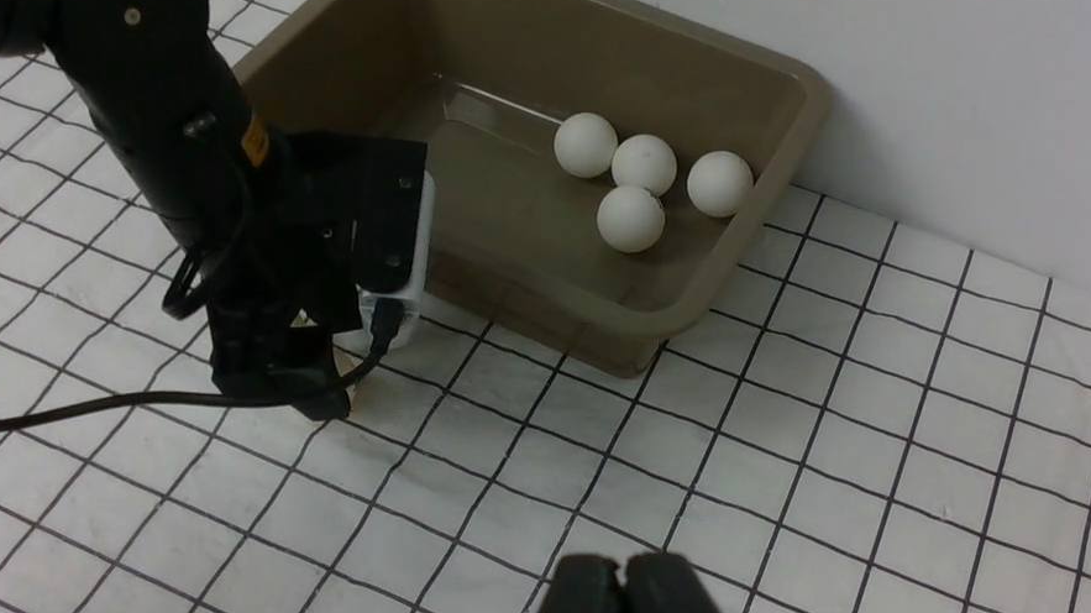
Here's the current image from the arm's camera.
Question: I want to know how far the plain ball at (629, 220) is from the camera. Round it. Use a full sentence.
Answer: The estimated depth of the plain ball at (629, 220) from the camera is 65 cm.

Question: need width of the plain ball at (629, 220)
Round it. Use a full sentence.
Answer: The plain ball at (629, 220) has a width of 4 cm.

